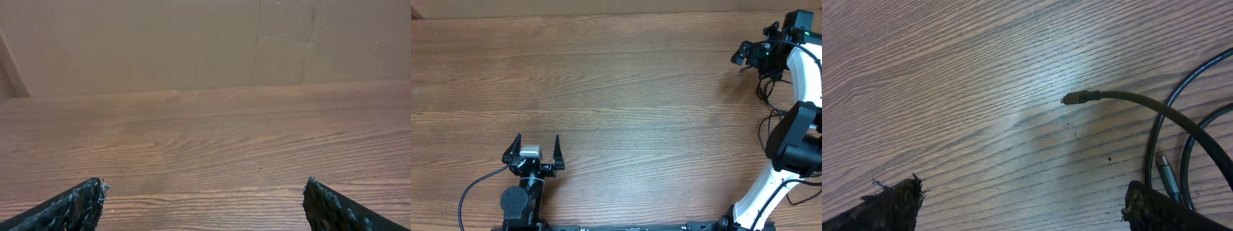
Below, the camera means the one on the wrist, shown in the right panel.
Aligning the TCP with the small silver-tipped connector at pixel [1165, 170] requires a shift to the right.
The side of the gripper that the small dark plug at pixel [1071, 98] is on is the right.
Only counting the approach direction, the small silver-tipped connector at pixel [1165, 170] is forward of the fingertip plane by 6.0cm.
